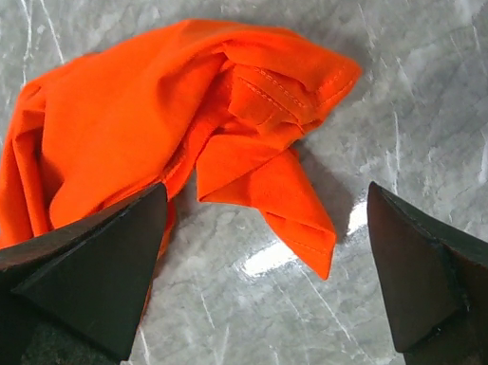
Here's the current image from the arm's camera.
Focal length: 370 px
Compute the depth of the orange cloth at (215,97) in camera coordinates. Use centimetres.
21.0
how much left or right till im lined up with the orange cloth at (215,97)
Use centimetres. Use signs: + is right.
-3.1
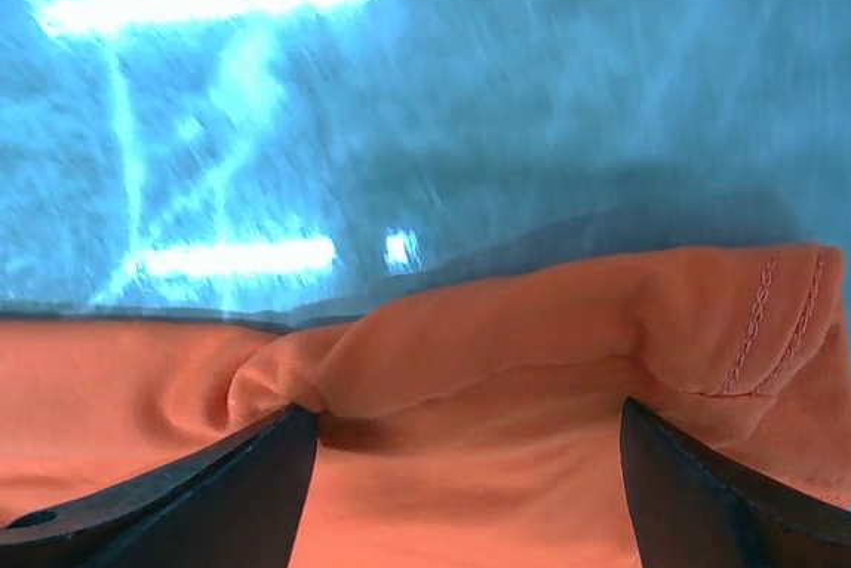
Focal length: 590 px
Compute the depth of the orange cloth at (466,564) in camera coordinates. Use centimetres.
17.3
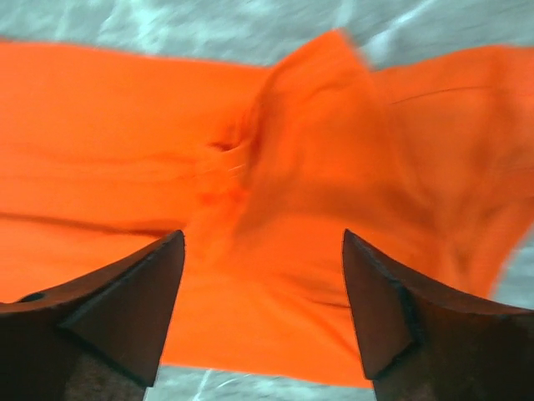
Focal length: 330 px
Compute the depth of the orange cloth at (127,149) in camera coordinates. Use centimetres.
21.4
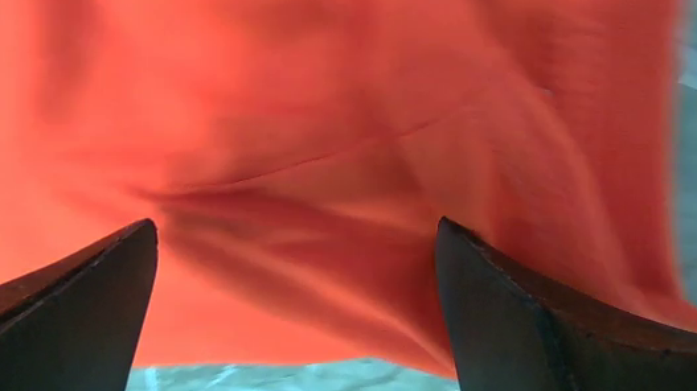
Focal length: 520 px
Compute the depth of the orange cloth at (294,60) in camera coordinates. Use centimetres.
13.7
